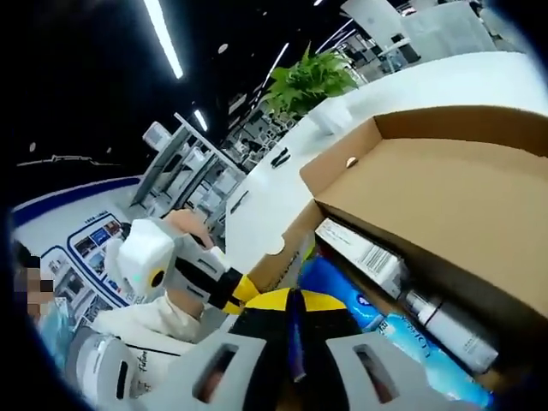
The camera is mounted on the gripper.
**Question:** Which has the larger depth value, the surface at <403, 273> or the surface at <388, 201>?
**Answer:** When the surface at <403, 273> and the surface at <388, 201> are compared by camera distance, the farther is the surface at <388, 201>.

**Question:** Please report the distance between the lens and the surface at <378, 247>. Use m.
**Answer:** The distance between the lens and the surface at <378, 247> is 0.142 metres.

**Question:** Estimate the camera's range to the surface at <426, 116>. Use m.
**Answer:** From the lens, the surface at <426, 116> is about 0.147 metres away.

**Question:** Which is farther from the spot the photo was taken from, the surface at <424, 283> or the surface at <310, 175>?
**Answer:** Between the surface at <424, 283> and the surface at <310, 175>, the one lying at greater depth is the surface at <310, 175>.

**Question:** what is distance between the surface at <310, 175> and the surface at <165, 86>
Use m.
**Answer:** The surface at <165, 86> lies at a distance from the surface at <310, 175> of about 3.166 metres.

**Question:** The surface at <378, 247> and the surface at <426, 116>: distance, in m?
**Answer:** The distance separating the surface at <378, 247> and the surface at <426, 116> is roughly 0.169 metres.

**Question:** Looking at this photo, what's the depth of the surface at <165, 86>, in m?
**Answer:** From where the picture was taken, the surface at <165, 86> is about 1.854 metres away.

